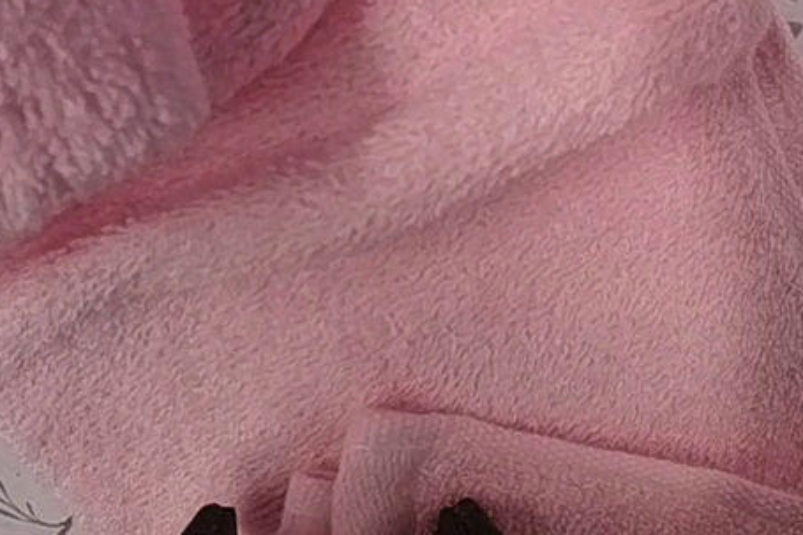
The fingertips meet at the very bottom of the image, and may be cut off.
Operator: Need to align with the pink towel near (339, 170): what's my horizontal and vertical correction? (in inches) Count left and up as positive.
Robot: (+0.0, +2.3)
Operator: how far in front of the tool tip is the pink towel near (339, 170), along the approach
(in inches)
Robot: 0.5
